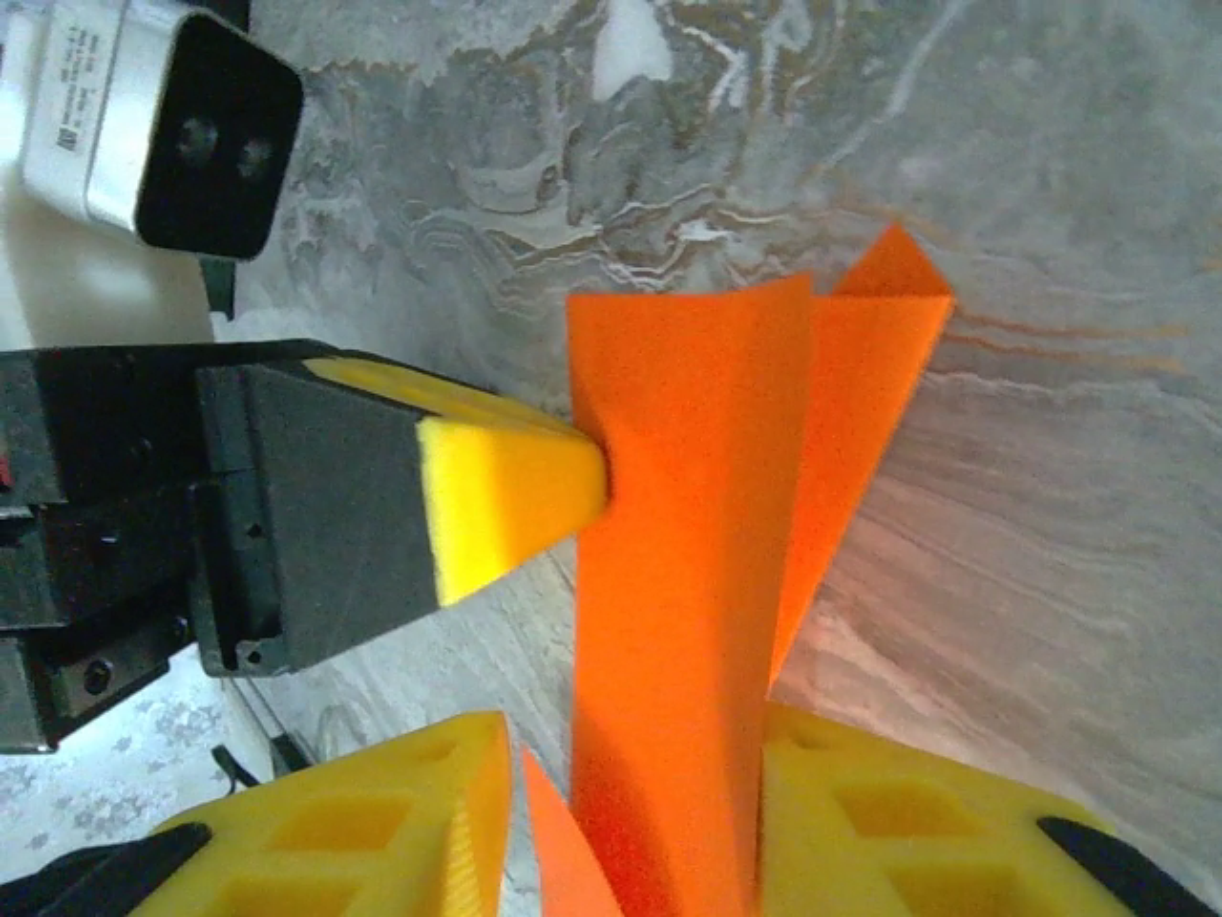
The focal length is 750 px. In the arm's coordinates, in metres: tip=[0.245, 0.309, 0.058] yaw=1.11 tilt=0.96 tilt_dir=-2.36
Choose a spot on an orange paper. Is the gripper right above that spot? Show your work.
Orange paper: pixel (569, 874)
Going straight down, the gripper lands at: (830, 652)
Gap right in the picture ≈ -0.075 m
Gap up in the picture ≈ -0.087 m
Picture right, in the arm's axes = (cos(yaw), sin(yaw)) = (cos(1.11), sin(1.11)) = (0.445, 0.896)
Picture up, in the arm's axes = (-sin(yaw), cos(yaw)) = (-0.896, 0.445)
Move = gap right × picture right + gap up × picture up = -0.075 × (0.445, 0.896) + (-0.087) × (-0.896, 0.445) = (0.045, -0.106) m
Target = tip + move = (0.245, 0.309) + (0.045, -0.106) = (0.290, 0.203) m
Length of the move = √(0.045² + (-0.106)²) = 0.115 m
Lined up (within 0.02 m)? 0.115 ≥ 0.02, so no
